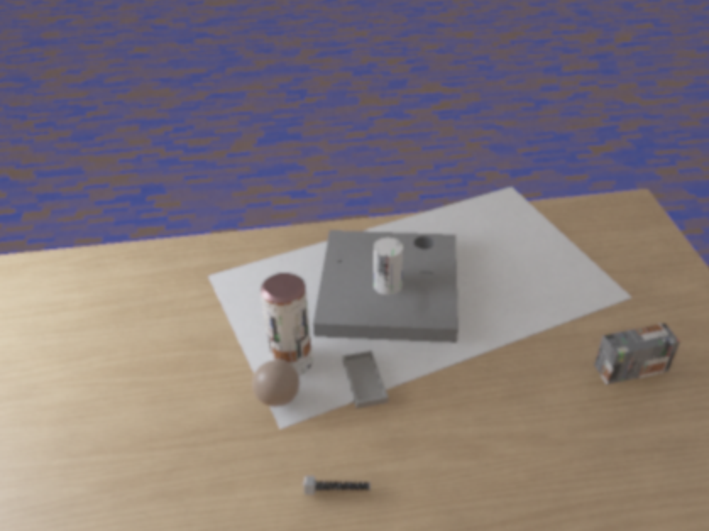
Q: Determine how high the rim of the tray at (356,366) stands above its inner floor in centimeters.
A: 0.8
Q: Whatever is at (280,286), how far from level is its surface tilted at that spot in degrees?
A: 0
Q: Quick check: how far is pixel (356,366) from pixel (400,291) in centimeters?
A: 13.1
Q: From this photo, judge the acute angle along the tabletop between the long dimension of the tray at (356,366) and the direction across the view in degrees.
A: 77
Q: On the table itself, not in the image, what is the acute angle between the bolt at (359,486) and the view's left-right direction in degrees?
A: 2
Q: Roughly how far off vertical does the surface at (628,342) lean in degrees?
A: 88
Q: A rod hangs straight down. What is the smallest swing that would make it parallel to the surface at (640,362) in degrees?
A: 0
